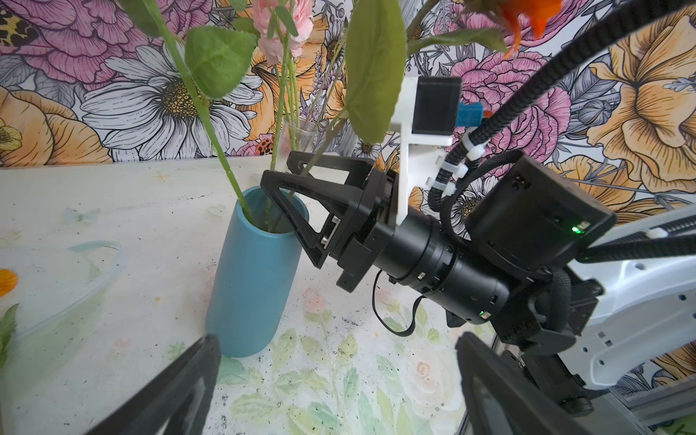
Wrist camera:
Which way should the serrated green leaf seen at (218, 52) slide to get farther from the centre of the photo, right or left?
[1] right
[2] left
Answer:
2
If the serrated green leaf were pushed sideways toward the image's nearest edge, would it go left or right?
[1] left
[2] right
Answer:
1
Were the photo printed and hung upside down on a wall, which of the blue vase or the serrated green leaf would be seen nearer the floor?
[1] the blue vase
[2] the serrated green leaf
Answer:
2
Using a depth slice that isolates whichever of the blue vase and the serrated green leaf is nearer, would the slice exclude the serrated green leaf?
[1] no
[2] yes
Answer:
1
If a horizontal line swept up the image from its bottom edge, which would it touch first, the serrated green leaf or the blue vase?
[1] the blue vase
[2] the serrated green leaf
Answer:
1
